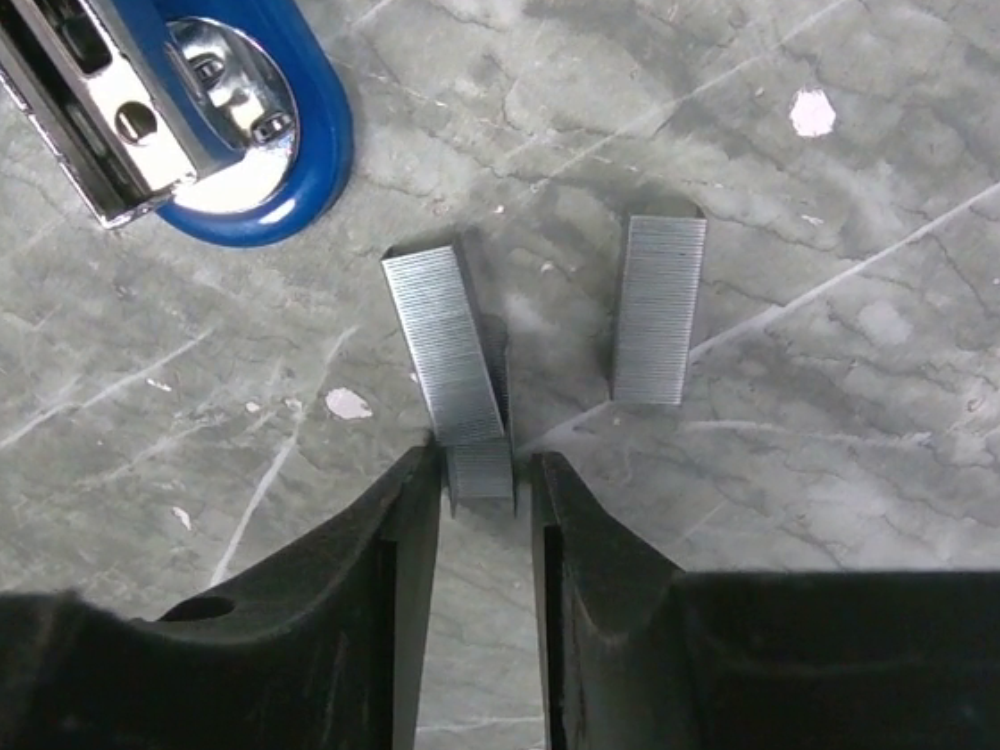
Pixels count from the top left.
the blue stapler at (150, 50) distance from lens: 0.096 m.
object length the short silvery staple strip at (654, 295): 0.032 m.
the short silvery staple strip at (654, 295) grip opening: 0.013 m.
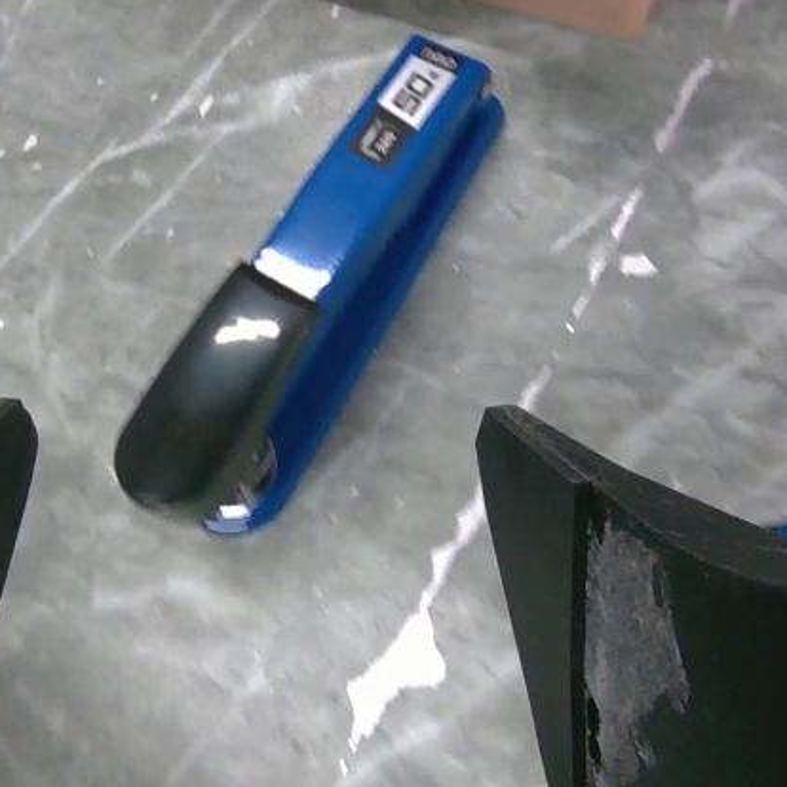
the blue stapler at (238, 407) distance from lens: 0.192 m.
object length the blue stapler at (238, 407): 0.140 m.
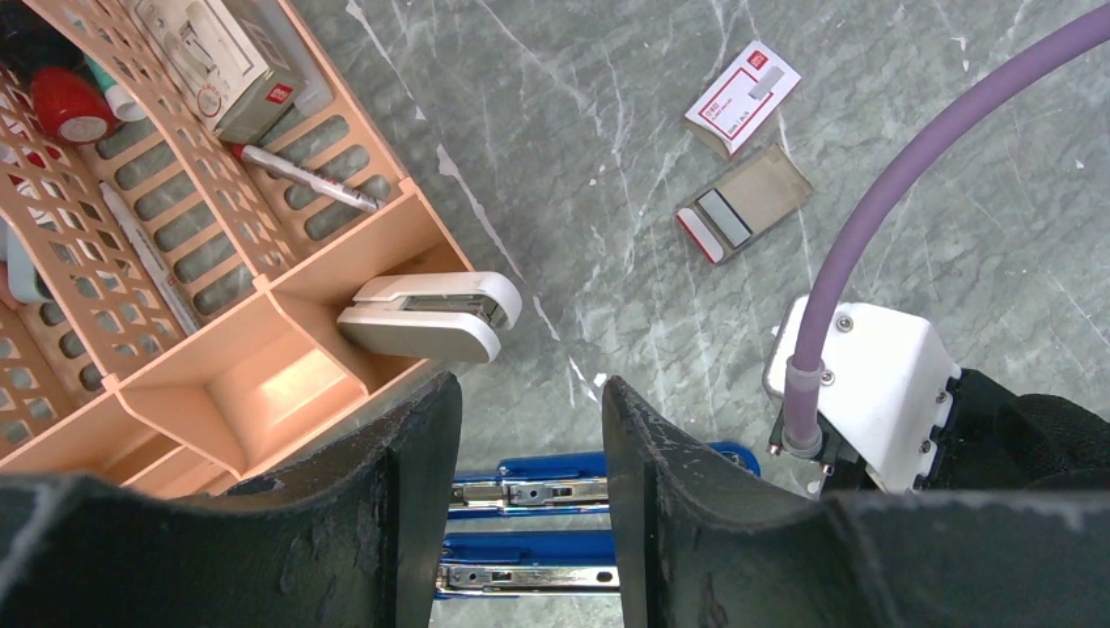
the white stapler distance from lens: 0.269 m.
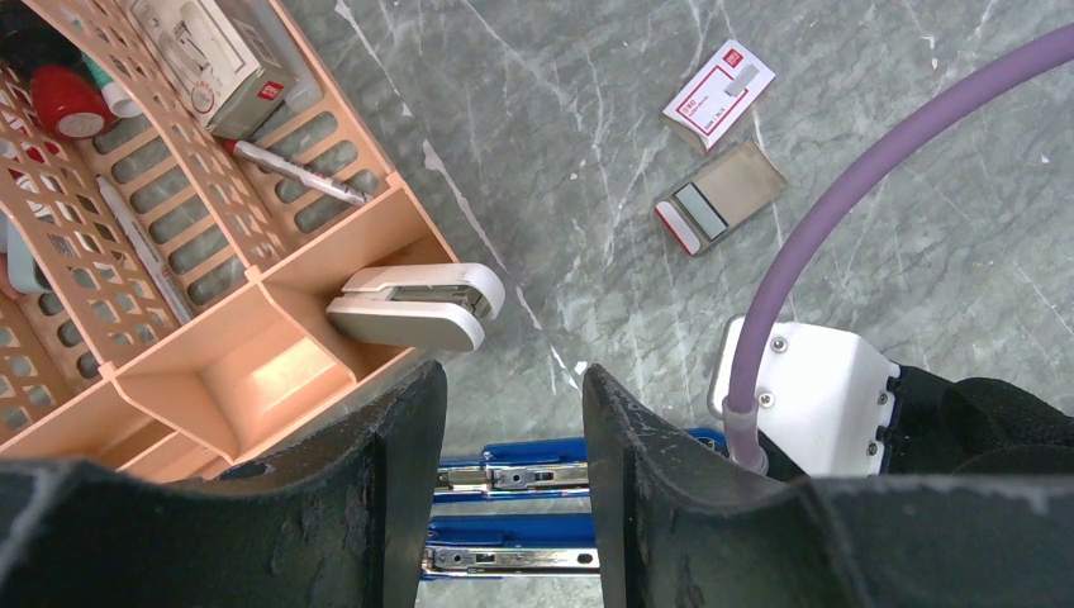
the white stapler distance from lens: 0.269 m.
